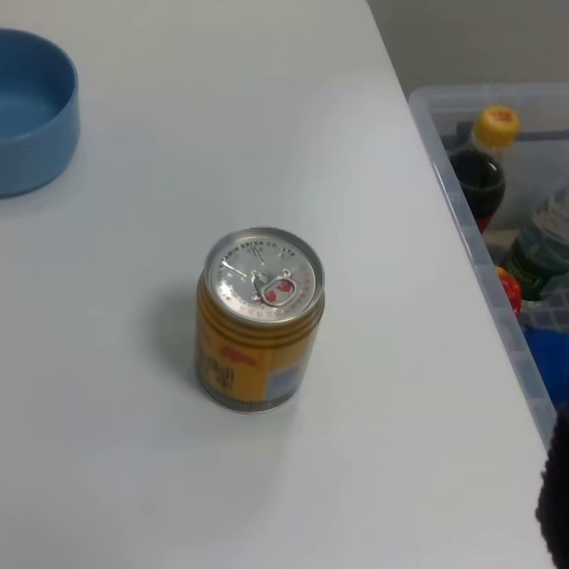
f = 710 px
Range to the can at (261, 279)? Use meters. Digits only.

0.348

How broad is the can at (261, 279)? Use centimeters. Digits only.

6.1

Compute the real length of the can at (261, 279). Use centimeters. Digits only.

10.3

